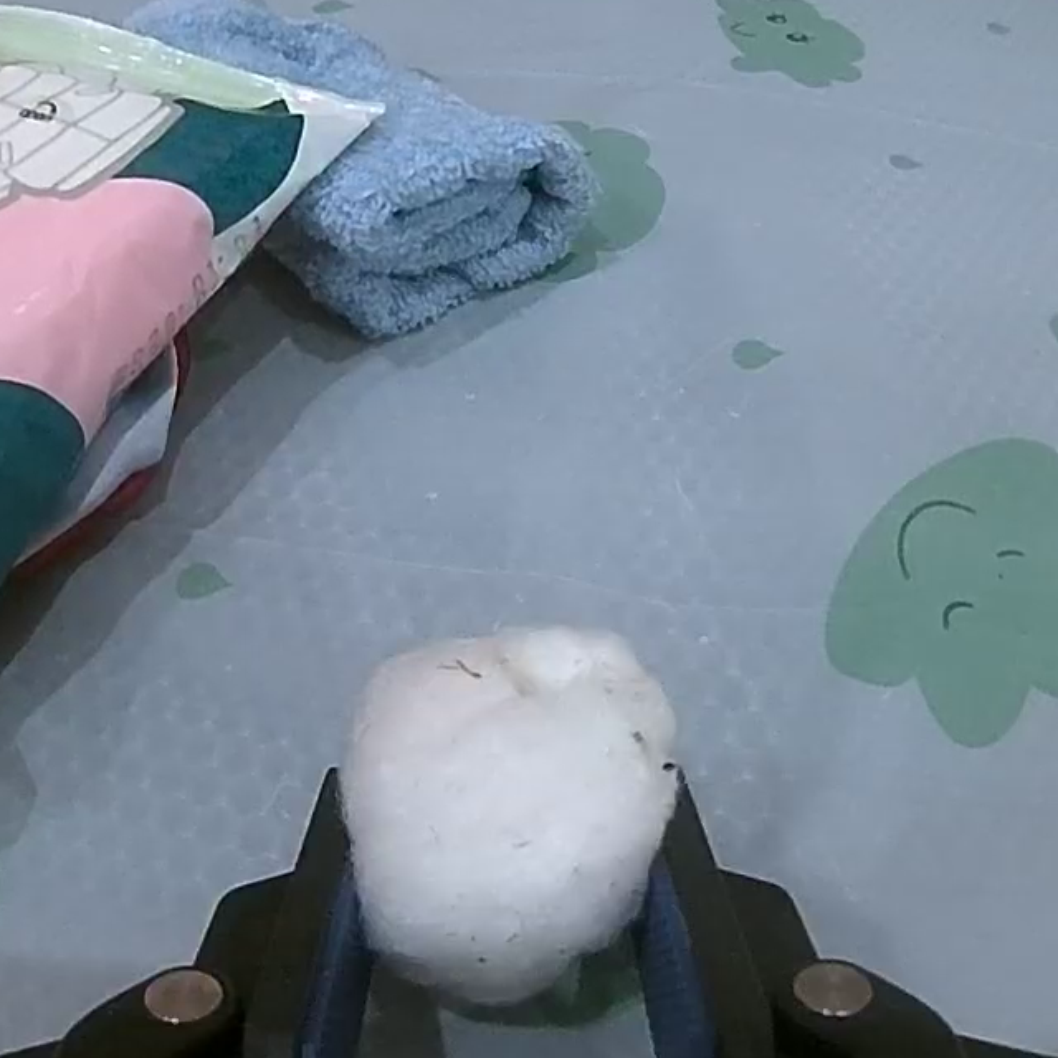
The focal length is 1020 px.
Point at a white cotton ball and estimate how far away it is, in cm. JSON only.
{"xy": [506, 782], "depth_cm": 9.7}
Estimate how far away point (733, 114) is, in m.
0.242
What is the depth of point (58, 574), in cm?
15.6
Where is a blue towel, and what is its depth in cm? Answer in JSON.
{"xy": [452, 200], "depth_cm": 17.2}
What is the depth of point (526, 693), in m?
0.105
